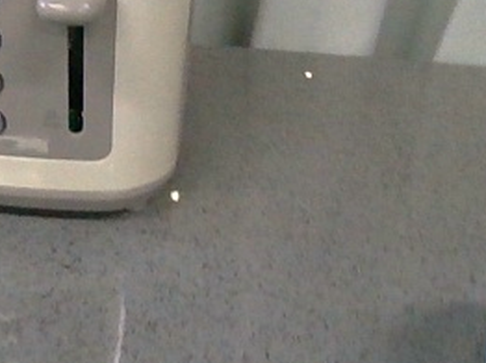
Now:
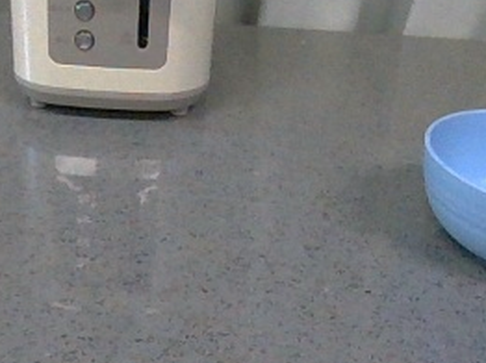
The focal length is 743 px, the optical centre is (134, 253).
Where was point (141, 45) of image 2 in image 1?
[74, 129]
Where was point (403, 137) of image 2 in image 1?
[441, 249]
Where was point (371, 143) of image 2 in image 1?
[399, 262]
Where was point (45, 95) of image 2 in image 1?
out of view
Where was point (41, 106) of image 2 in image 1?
out of view
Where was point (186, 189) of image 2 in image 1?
out of view
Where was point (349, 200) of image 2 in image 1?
out of view
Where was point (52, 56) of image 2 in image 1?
out of view
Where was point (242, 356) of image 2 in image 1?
out of view
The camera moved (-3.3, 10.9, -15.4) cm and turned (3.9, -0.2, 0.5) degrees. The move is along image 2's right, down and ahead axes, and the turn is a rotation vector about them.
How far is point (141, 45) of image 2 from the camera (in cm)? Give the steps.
In image 1: (74, 129)
Lens distortion: small
With the camera's turn undone = (74, 129) rotated by (-3.9, 0.2, -0.5) degrees = (76, 181)
Parallax in y = 181 - 45 = 136 px
Pixels from centre = 181 - 253 = -72 px
Depth = (focal length * move down - pixels from centre * move ahead) / parallax = (743 * 10.9 - (-72) * (-15.4)) / 136 = (8098.7 - 1108.8) / 136 = 6989.9 / 136 = 51.4 cm
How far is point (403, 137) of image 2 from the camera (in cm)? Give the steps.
In image 1: (441, 249)
Lens distortion: small
With the camera's turn undone = (441, 249) rotated by (-3.9, 0.2, -0.5) degrees = (445, 297)
Parallax in y = 297 - 137 = 160 px
Pixels from centre = 297 - 253 = 44 px
Depth = (focal length * move down - pixels from centre * move ahead) / parallax = (743 * 10.9 - 44 * (-15.4)) / 160 = (8098.7 - (-677.6)) / 160 = 8776.3 / 160 = 54.9 cm
